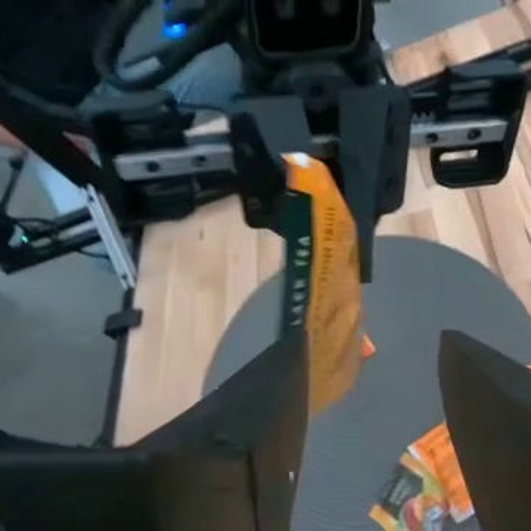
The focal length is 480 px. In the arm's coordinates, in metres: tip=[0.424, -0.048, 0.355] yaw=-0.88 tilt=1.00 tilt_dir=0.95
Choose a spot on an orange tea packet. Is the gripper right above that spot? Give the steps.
Orange tea packet: at (319, 288)
Spot straight below the gripper: (504, 520)
Gap right in the picture ≈ -0.016 m
Gap up in the picture ≈ 0.022 m
Picture right, in the arm's axes = (cos(yaw), sin(yaw)) = (cos(-0.88), sin(-0.88)) = (0.637, -0.771)
Picture up, in the arm's axes = (-sin(yaw), cos(yaw)) = (0.771, 0.637)
Move = gap right × picture right + gap up × picture up = -0.016 × (0.637, -0.771) + 0.022 × (0.771, 0.637) = (0.007, 0.026) m
Goal = tip + move = (0.424, -0.048) + (0.007, 0.026) = (0.431, -0.022) m
Length of the move = √(0.007² + 0.026²) = 0.027 m
Lined up (within 0.02 m)? 0.027 ≥ 0.02, so no
